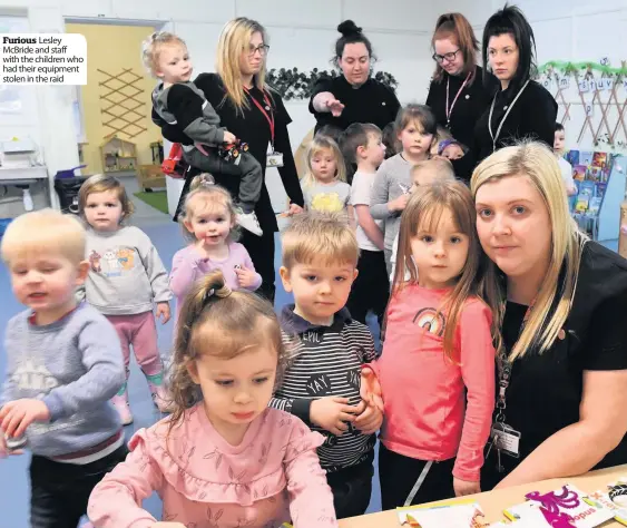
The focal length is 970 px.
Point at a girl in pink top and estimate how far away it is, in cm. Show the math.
Pixel: (436, 353)
Opposite edges: (429, 500), (444, 182)
Span in pixels = √((444 - 429)² + (500 - 182)²) = 318 px
Real span ≈ 73.8 cm
Depth = focal length · real span / span in pixels = 970 · 73.8 / 318 = 225.1 cm
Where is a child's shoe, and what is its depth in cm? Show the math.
Pixel: (123, 408)
Opposite edges: (118, 394), (128, 424)
Span in pixels = √((128 - 118)² + (424 - 394)²) = 32 px
Real span ≈ 10.5 cm
Depth = focal length · real span / span in pixels = 970 · 10.5 / 32 = 318.3 cm
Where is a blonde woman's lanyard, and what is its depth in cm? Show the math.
Pixel: (499, 426)
Opposite edges: (499, 470), (535, 299)
Span in pixels = √((535 - 499)² + (470 - 299)²) = 175 px
Real span ≈ 40.1 cm
Depth = focal length · real span / span in pixels = 970 · 40.1 / 175 = 222.3 cm
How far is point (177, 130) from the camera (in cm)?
326.6
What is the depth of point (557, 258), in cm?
216.7
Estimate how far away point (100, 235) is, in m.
3.132
